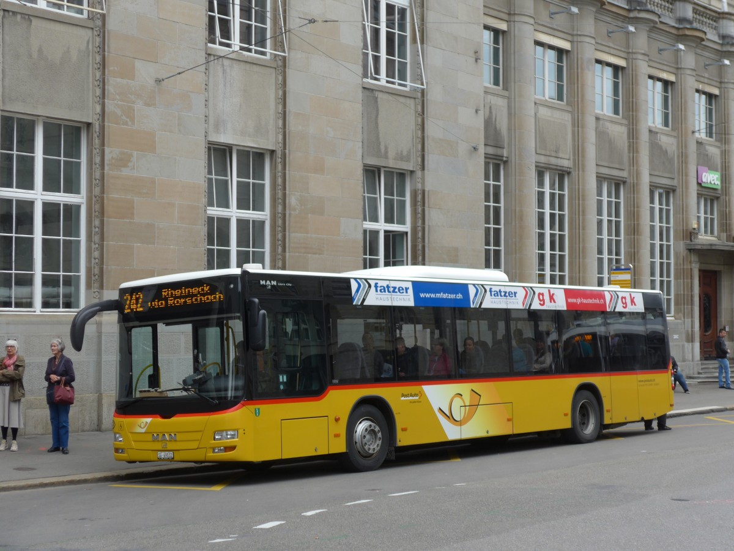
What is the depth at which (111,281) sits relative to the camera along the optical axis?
17.7 metres

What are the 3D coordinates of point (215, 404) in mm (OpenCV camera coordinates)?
(-1819, 1554, 12195)

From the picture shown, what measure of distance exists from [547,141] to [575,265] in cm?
363

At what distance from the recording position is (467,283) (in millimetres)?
15500

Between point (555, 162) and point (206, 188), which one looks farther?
point (555, 162)

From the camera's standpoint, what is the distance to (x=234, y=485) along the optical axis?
12.5 metres

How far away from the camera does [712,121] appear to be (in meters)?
34.5

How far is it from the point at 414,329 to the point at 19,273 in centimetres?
697

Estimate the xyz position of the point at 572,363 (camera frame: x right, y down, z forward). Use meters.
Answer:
(3.49, 1.49, 17.25)

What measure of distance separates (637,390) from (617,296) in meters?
1.82

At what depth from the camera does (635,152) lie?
101 feet

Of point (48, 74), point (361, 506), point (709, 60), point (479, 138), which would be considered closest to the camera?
point (361, 506)

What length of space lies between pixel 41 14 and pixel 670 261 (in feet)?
71.8

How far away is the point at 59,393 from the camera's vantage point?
14.9 meters

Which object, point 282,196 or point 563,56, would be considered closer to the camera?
point 282,196

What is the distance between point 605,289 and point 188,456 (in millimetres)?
9007

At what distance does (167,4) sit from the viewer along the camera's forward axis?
18766 mm

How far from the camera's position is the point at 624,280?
24.8 metres

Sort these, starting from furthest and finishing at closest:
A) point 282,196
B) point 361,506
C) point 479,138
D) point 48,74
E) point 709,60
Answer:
point 709,60 > point 479,138 > point 282,196 > point 48,74 > point 361,506

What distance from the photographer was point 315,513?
978 cm

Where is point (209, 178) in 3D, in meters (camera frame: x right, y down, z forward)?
(-3.06, -1.89, 19.75)

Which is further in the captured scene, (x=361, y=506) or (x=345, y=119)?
(x=345, y=119)

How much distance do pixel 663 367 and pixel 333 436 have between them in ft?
28.3
